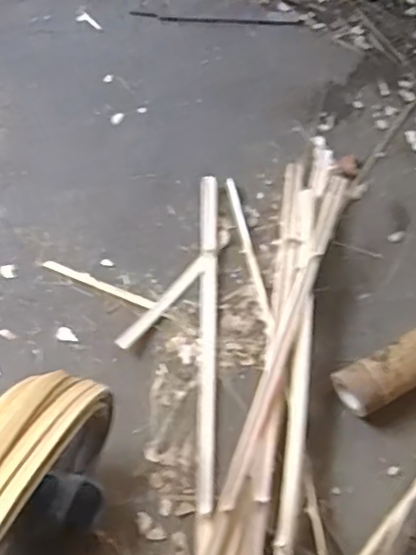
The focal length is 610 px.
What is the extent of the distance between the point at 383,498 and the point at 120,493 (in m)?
0.422

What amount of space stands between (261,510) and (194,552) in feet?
0.405

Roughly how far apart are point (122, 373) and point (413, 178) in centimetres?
66.8

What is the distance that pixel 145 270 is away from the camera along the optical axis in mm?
1104

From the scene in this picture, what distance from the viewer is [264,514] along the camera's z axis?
976 mm

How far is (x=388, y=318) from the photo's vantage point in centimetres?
115.1

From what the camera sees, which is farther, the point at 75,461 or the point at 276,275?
the point at 276,275

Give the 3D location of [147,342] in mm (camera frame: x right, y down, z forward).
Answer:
(-110, 114, 1065)

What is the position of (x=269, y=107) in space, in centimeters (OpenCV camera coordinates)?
(11.6, -34.0, 124.0)

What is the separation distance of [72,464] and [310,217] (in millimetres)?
576

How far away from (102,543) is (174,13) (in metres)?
1.050

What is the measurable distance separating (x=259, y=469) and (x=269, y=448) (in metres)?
0.037

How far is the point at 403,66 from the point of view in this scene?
52.28 inches

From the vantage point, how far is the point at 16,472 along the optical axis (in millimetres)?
531

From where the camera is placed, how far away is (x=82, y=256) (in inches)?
43.50

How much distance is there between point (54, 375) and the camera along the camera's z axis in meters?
0.693

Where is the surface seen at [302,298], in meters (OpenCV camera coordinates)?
(0.150, 0.034, 1.047)

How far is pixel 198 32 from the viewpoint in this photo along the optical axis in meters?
1.290

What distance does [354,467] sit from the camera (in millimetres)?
1058
